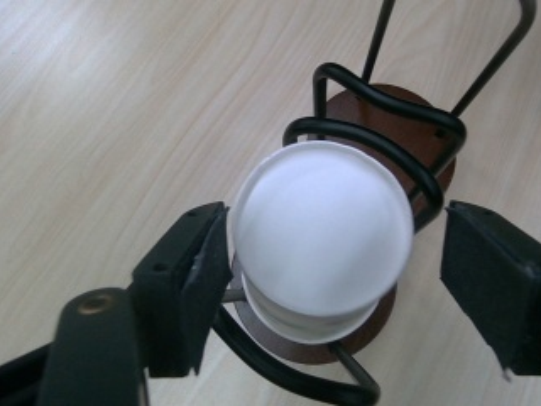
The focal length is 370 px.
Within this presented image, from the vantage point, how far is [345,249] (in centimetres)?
8.9

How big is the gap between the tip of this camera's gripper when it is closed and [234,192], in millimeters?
162

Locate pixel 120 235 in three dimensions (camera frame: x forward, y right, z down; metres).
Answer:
(0.264, -0.103, 0.023)

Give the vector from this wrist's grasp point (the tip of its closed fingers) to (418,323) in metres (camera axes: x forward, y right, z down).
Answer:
(0.118, 0.077, 0.071)

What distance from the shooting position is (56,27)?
12.66 inches

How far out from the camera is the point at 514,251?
0.069 meters

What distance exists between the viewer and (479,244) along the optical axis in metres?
0.080

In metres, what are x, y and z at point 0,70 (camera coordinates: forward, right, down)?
(0.312, -0.216, -0.107)

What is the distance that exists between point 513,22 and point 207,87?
0.261m

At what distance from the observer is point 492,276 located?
0.075 m

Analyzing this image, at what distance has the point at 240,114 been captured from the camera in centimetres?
28.5

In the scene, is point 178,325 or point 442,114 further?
point 442,114

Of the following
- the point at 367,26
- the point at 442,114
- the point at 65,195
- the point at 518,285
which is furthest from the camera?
the point at 367,26

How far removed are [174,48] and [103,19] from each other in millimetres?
70

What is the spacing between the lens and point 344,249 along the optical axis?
0.089 meters

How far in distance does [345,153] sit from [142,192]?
207 millimetres

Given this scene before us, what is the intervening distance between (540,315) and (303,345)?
17.2 centimetres

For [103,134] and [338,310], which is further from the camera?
[103,134]

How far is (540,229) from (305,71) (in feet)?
0.686

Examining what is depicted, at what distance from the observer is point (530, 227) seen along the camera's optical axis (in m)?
0.242

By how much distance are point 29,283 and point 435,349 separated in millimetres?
271

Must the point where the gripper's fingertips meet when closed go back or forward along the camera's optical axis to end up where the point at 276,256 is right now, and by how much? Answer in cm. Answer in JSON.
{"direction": "back", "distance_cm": 2.2}

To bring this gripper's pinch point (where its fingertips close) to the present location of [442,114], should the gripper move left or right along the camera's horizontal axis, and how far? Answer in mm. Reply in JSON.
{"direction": "right", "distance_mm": 45}

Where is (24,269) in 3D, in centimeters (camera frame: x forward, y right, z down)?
(26.2, -16.6, 4.5)

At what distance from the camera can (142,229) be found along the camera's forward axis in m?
0.264

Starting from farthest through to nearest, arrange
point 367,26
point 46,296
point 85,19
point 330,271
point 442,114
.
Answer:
point 85,19
point 367,26
point 46,296
point 442,114
point 330,271
